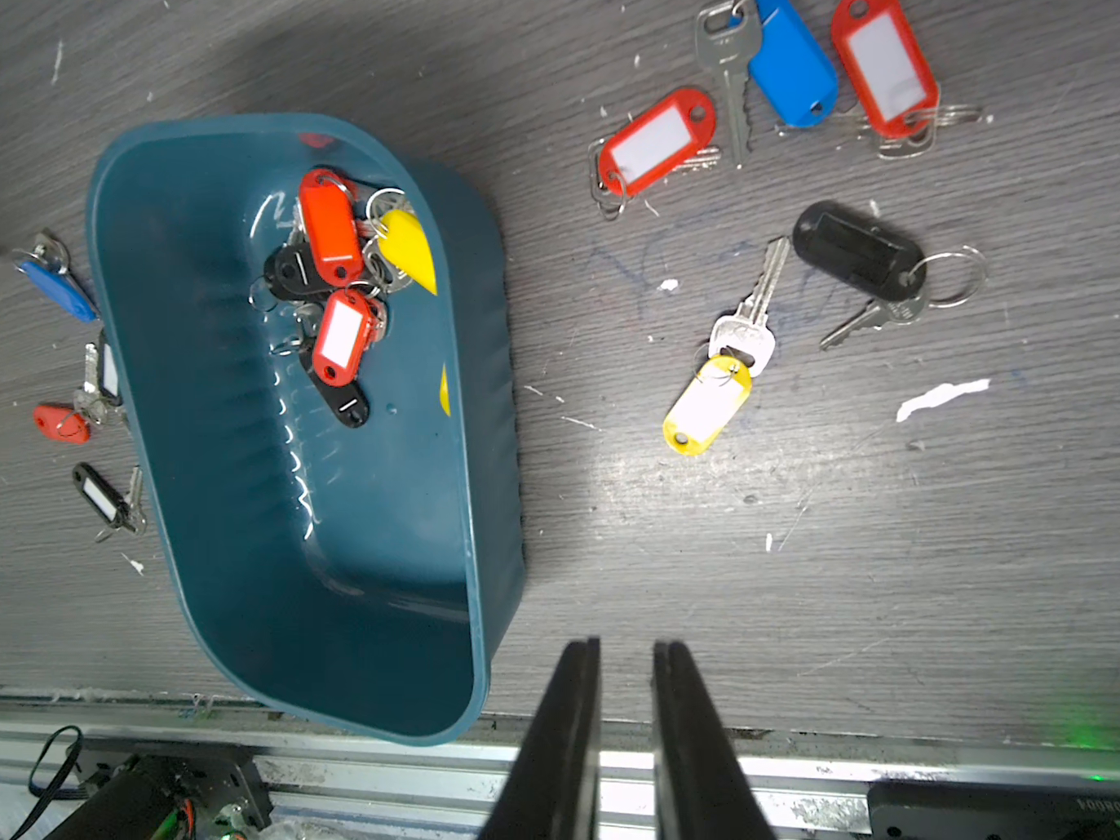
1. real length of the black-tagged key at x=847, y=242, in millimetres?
50 millimetres
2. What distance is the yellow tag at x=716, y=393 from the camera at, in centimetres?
23.0 centimetres
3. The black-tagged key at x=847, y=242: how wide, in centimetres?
2.4 centimetres
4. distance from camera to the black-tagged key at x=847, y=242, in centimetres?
20.3 centimetres
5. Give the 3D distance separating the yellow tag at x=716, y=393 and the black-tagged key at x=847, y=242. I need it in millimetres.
75 millimetres
